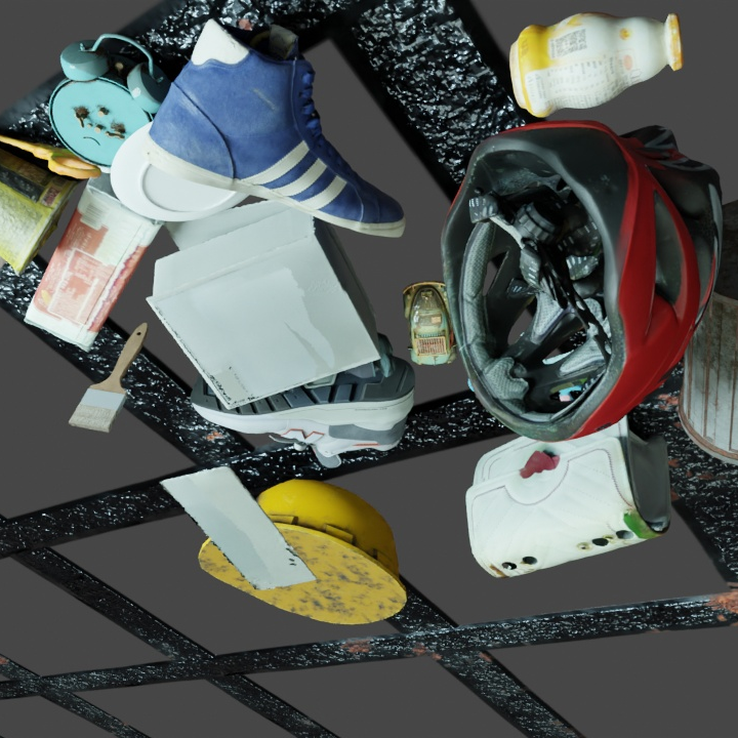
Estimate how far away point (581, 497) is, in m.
0.940
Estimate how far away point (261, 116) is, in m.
0.680
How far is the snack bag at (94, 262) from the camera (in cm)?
92.6
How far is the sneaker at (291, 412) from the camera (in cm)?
101.1
